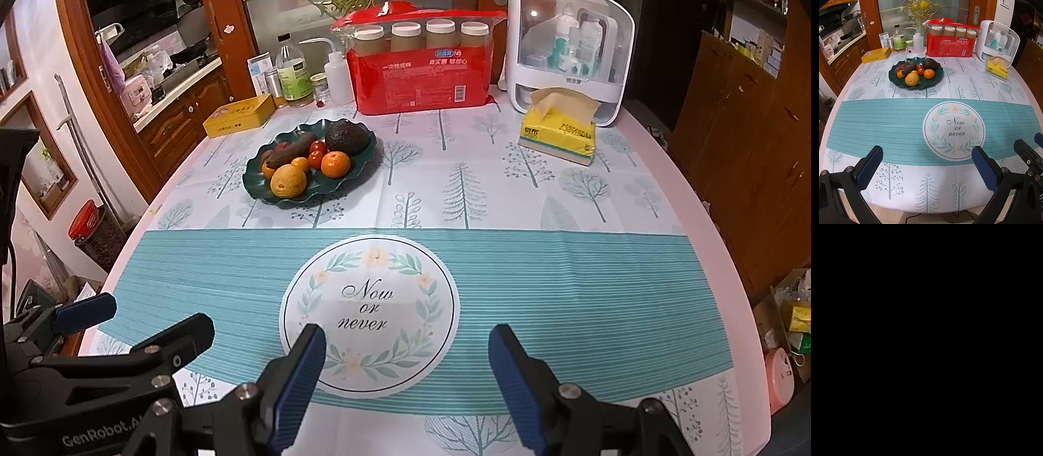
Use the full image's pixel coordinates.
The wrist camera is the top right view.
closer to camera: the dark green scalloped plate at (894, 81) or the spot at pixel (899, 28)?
the dark green scalloped plate at (894, 81)

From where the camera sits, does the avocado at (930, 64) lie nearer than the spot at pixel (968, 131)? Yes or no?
no

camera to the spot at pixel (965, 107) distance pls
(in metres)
0.36 m

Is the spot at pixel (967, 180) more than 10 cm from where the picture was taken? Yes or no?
yes

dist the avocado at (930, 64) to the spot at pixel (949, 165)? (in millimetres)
394 mm

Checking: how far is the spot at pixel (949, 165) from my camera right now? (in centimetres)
26 cm

